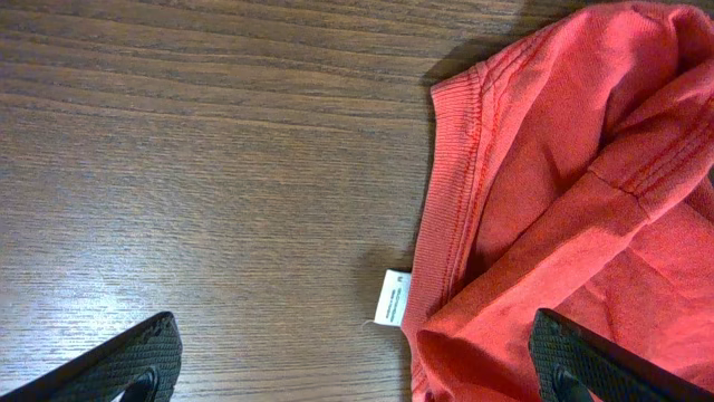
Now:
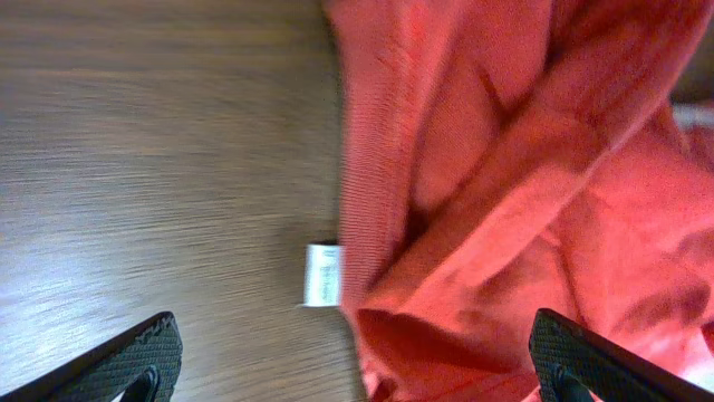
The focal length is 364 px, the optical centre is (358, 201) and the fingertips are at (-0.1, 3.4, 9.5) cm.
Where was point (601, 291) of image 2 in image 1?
[645, 351]
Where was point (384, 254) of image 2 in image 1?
[446, 285]
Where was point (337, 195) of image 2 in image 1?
[416, 232]
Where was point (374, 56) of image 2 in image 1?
[460, 129]
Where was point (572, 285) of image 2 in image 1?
[616, 337]
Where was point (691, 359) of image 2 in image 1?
out of view
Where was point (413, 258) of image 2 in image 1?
[472, 291]
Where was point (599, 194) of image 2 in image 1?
[644, 258]
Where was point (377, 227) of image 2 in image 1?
[444, 262]
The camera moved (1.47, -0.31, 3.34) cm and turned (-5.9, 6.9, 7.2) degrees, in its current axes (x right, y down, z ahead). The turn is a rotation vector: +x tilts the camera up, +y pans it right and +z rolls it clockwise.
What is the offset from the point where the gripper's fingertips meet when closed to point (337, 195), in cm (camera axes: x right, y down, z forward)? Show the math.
In image 1: (416, 232)
Lens distortion: small
Corrected for the turn = (416, 232) rotated by (5.9, -6.9, -7.2) degrees = (373, 190)
Disparity in x = 373 - 337 = 36 px
Pixels from centre = 373 - 358 = 15 px
Depth = (focal length · move right - pixels from centre · move ahead) / disparity = (364 · 1.47 - 15 · 3.34) / 36 = (535.08 - 50.1) / 36 = 484.98 / 36 = 13.5 cm
Right of the camera = (x - centre x) · depth / focal length = (337 - 358) · 13.5 / 364 = -0.8 cm
Down from the camera = (y - centre y) · depth / focal length = (195 - 201) · 13.5 / 364 = -0.2 cm
Offset = (right, down, depth) - fingertips = (-0.8, -0.2, 13.5) - (-0.1, 3.4, 9.5) = (-0.7, -3.6, 4.0) cm
Between the fingers? no
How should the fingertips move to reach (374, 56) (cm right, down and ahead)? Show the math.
In image 1: (460, 129)
Lens distortion: small
Corrected for the turn = (460, 129) rotated by (5.9, -6.9, -7.2) degrees = (404, 82)
Disparity in x = 404 - 374 = 30 px
Pixels from centre = 404 - 358 = 46 px
Depth = (focal length · move right - pixels from centre · move ahead) / disparity = (364 · 1.47 - 46 · 3.34) / 30 = (535.08 - 153.64) / 30 = 381.44 / 30 = 12.7 cm
Right of the camera = (x - centre x) · depth / focal length = (374 - 358) · 12.7 / 364 = 0.6 cm
Down from the camera = (y - centre y) · depth / focal length = (56 - 201) · 12.7 / 364 = -5.1 cm
Offset = (right, down, depth) - fingertips = (0.6, -5.1, 12.7) - (-0.1, 3.4, 9.5) = (0.7, -8.5, 3.2) cm
Between the fingers? no
